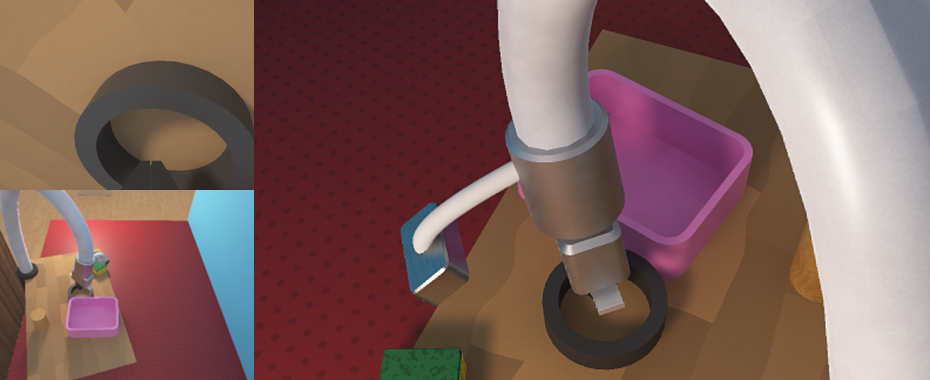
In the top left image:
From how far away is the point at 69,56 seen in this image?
142mm

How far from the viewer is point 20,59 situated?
15.4 cm

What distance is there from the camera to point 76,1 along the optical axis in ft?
0.396

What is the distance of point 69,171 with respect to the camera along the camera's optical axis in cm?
21.1

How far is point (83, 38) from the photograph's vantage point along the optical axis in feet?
0.434

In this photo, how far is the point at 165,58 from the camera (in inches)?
4.92

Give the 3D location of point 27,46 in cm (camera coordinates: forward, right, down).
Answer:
(14.6, -5.6, -2.8)

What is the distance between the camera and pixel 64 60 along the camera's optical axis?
144 millimetres

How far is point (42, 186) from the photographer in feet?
0.780

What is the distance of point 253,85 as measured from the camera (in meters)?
0.119
